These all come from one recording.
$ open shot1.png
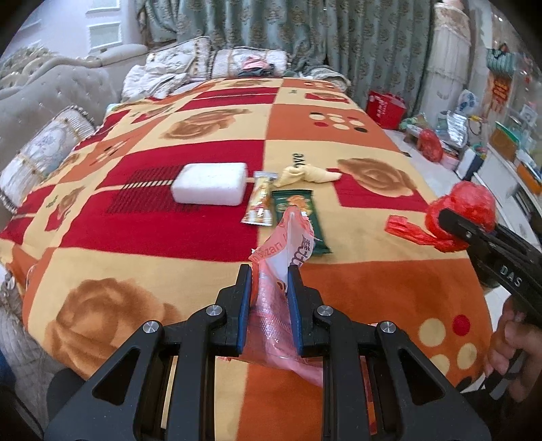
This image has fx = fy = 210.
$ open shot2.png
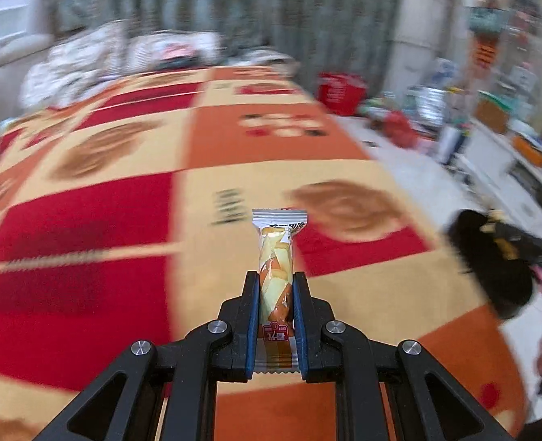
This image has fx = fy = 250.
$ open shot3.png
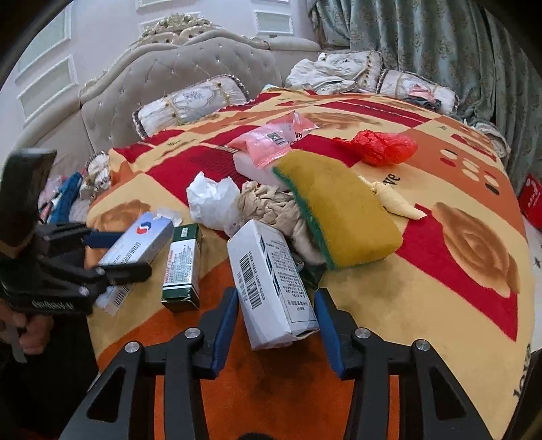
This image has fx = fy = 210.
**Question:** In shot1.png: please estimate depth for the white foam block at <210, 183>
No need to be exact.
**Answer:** About 239 mm.

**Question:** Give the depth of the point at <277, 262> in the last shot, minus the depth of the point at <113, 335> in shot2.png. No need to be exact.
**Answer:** -35 mm.

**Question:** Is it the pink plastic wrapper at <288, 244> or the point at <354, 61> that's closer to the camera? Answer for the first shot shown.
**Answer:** The pink plastic wrapper at <288, 244>.

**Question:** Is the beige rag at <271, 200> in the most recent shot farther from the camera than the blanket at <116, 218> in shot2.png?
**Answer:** Nope.

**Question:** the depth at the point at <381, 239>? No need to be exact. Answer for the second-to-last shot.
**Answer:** About 249 mm.

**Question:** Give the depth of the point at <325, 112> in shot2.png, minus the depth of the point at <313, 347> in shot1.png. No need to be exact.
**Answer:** 460 mm.

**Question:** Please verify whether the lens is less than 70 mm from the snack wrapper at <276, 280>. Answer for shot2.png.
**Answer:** Nope.

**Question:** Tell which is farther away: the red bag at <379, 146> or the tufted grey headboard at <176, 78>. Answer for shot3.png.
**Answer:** The tufted grey headboard.

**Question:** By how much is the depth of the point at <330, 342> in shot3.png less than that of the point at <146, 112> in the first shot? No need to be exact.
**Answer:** 598 mm.

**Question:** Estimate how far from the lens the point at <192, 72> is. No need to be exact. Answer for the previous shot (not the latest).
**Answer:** About 794 mm.

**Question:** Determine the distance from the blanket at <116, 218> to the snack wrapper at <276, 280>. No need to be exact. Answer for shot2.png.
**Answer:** About 216 mm.

